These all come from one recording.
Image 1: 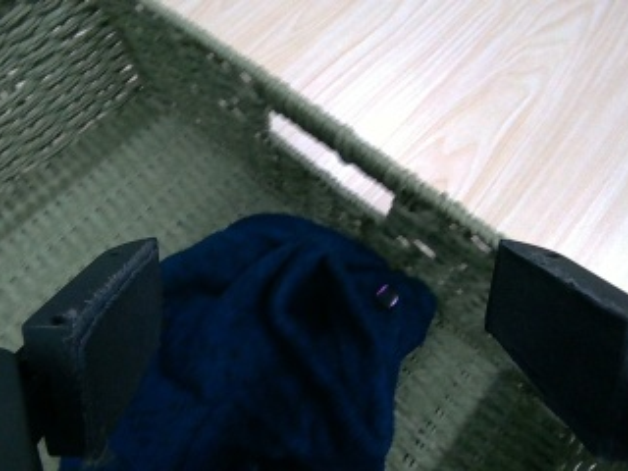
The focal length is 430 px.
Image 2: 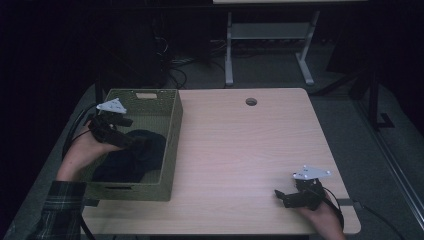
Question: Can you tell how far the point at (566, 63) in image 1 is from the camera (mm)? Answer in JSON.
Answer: {"value_mm": 366}

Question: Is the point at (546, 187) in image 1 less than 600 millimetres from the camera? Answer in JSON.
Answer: {"value": true}

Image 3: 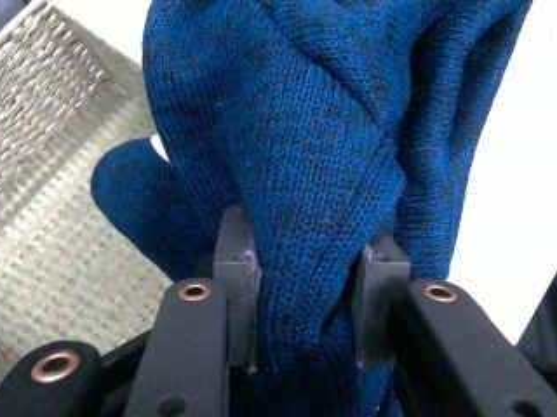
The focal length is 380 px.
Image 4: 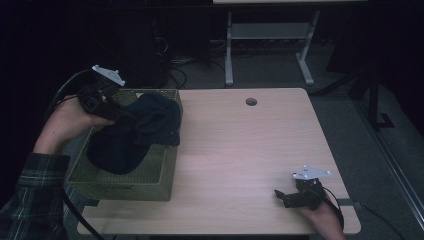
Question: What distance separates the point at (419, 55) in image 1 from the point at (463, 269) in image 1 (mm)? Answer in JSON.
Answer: {"value_mm": 234}

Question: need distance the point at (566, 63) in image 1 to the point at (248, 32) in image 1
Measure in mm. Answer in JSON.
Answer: {"value_mm": 270}

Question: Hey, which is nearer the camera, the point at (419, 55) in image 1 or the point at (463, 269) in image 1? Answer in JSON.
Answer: {"value": "point at (463, 269) in image 1"}

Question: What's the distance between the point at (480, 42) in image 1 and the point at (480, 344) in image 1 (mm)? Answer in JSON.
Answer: {"value_mm": 262}

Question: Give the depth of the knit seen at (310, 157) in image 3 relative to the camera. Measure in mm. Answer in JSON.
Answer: {"value_mm": 82}

